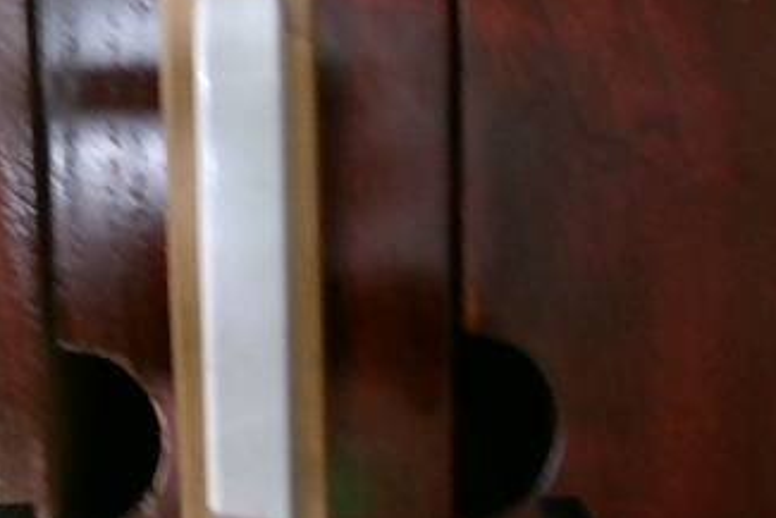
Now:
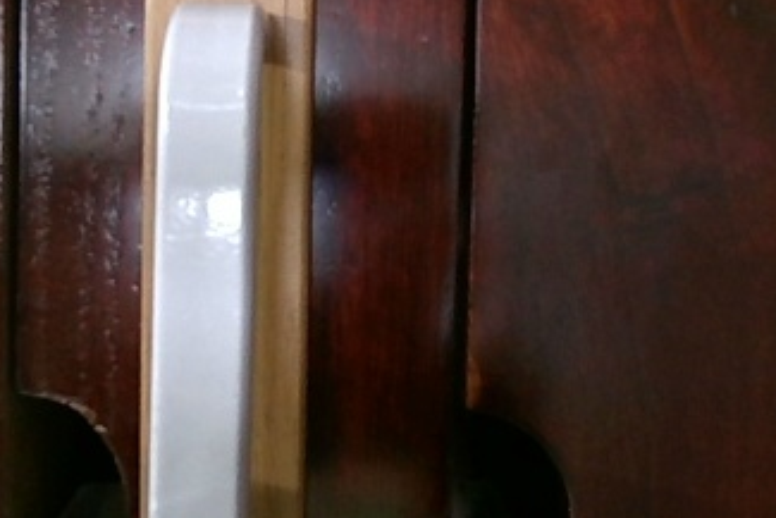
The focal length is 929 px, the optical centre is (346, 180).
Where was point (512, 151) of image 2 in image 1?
[496, 103]
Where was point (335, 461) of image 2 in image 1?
[351, 390]
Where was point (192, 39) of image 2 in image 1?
[221, 18]
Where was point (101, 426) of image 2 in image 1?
[138, 374]
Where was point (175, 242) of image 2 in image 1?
[212, 211]
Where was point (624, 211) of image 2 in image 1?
[595, 151]
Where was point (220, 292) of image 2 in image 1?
[260, 242]
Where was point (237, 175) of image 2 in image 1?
[271, 145]
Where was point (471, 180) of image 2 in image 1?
[461, 131]
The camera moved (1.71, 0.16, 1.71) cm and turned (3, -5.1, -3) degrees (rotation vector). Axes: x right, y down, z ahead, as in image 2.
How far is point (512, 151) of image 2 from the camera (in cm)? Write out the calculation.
Same point in image 1: (496, 103)
Lens distortion: small
With the camera's turn undone = (496, 103) rotated by (-3, 5.1, 3) degrees = (584, 161)
Parallax in x = 584 - 512 = 72 px
Pixels from centre = 584 - 346 = 238 px
Depth = (focal length * move right - pixels from centre * move ahead) / parallax = (929 * 1.71 - 238 * 1.71) / 72 = (1588.59 - 406.98) / 72 = 1181.61 / 72 = 16.4 cm
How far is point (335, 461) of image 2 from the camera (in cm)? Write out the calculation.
Same point in image 1: (351, 390)
Lens distortion: small
With the camera's turn undone = (351, 390) rotated by (-3, 5.1, 3) degrees = (422, 445)
Parallax in x = 422 - 335 = 87 px
Pixels from centre = 422 - 346 = 76 px
Depth = (focal length * move right - pixels from centre * move ahead) / parallax = (929 * 1.71 - 76 * 1.71) / 87 = (1588.59 - 129.96) / 87 = 1458.63 / 87 = 16.8 cm
